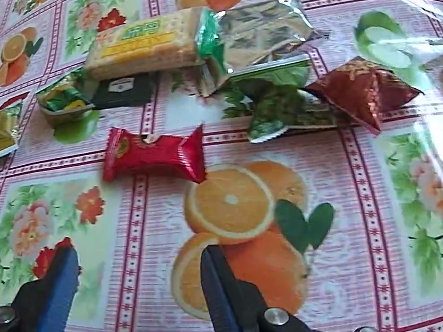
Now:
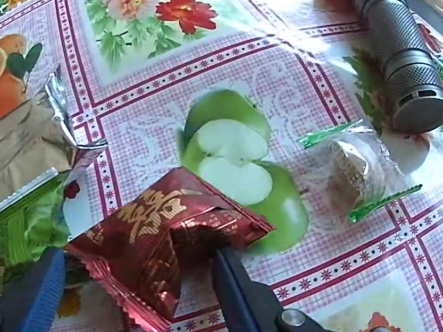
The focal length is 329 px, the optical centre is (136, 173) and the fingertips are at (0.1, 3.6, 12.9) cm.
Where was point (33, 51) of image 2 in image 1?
out of view
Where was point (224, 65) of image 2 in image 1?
out of view
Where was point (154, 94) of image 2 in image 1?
[338, 5]
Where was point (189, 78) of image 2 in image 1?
[359, 1]
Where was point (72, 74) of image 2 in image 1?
out of view
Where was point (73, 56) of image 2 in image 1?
out of view
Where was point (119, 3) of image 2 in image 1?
out of view
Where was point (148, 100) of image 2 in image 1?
[334, 7]
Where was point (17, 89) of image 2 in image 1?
out of view
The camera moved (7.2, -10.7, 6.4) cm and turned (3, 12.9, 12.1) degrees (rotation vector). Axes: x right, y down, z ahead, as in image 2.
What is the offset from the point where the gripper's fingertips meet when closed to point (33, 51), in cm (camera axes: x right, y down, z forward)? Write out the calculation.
Match in image 1: out of view, so can't triangulate
Estimated depth ≈ 20.7 cm
Right of the camera ≈ -7.1 cm
Down from the camera ≈ -8.4 cm
Offset = (right, down, depth) − fingertips = (-7.1, -8.4, 20.7) − (0.1, 3.6, 12.9) = (-7.2, -12.0, 7.8) cm
Between the fingers? no
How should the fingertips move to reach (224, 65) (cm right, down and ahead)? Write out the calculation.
Match in image 1: out of view, so can't triangulate
Estimated depth ≈ 16.4 cm
Right of the camera ≈ 4.6 cm
Down from the camera ≈ -5.8 cm
Offset = (right, down, depth) − fingertips = (4.6, -5.8, 16.4) − (0.1, 3.6, 12.9) = (4.5, -9.4, 3.5) cm
Between the fingers? no
